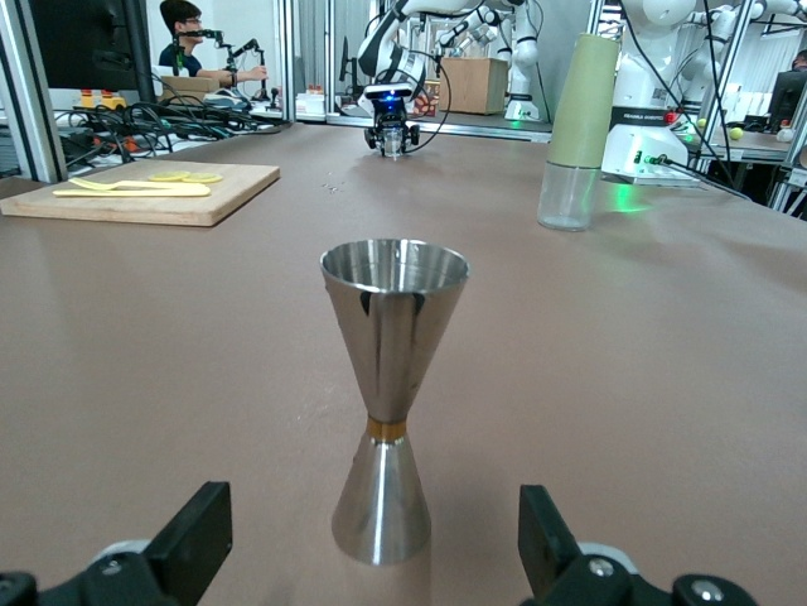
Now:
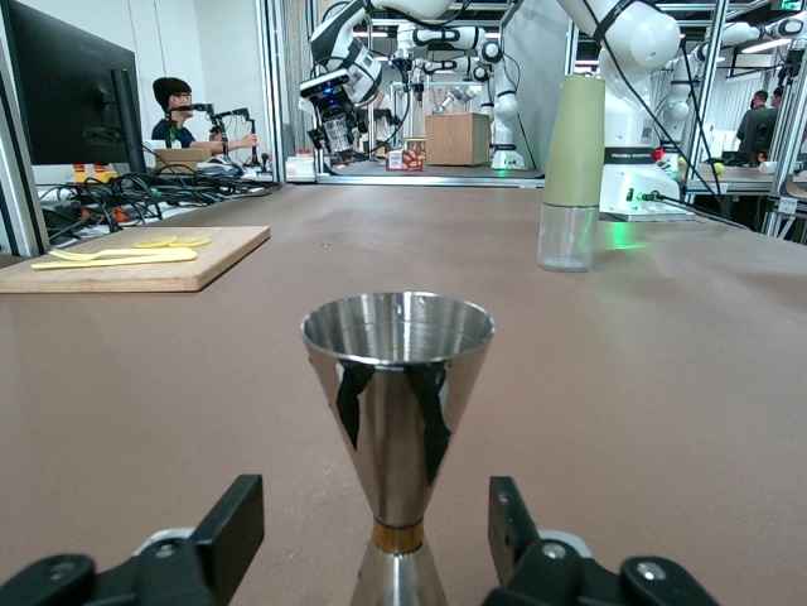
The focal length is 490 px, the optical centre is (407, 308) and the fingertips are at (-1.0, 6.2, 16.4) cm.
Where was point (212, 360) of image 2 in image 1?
[227, 291]
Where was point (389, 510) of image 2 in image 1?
[380, 408]
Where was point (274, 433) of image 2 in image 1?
[284, 357]
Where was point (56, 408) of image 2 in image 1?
[90, 323]
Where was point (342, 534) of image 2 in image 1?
[340, 438]
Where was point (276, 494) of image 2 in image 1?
[286, 405]
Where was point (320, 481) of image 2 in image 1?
[323, 397]
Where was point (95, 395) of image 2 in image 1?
[123, 315]
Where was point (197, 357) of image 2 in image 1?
[213, 288]
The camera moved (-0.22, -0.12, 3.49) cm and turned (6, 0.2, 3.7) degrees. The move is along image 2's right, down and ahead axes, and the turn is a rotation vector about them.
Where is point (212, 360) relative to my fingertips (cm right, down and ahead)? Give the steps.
In image 1: (227, 291)
Lens distortion: small, but the parallax is too slight for a reliable depth
Depth ≈ 37.3 cm
Right of the camera ≈ -15.0 cm
Down from the camera ≈ 4.0 cm
From the fingertips = (right, down, depth) - fingertips = (-15.0, 4.0, 37.3) - (-1.0, 6.2, 16.4) = (-14.0, -2.2, 20.9) cm
If I closed now, would that point be between the fingertips? no
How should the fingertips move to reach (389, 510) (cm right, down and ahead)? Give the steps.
In image 1: (380, 408)
Lens distortion: small
Without the rotation = (380, 408) rotated by (-6, -0.2, -3.7) degrees = (386, 464)
Parallax in y = 464 - 510 = -46 px
Pixels from centre = 464 - 308 = 156 px
Depth = (focal length * move down - pixels from centre * move ahead) / parallax = (490 * (-0.12) - 156 * 3.49) / (-46) = (-58.8 - 544.44) / (-46) = -603.24 / (-46) = 13.1 cm
Right of the camera = (x - centre x) * depth / focal length = (389 - 407) * 13.1 / 490 = -0.5 cm
Down from the camera = (y - centre y) * depth / focal length = (510 - 308) * 13.1 / 490 = 5.4 cm
From the fingertips = (right, down, depth) - fingertips = (-0.5, 5.4, 13.1) - (-1.0, 6.2, 16.4) = (0.5, -0.8, -3.3) cm
If I closed now, would that point be between the fingertips? maybe
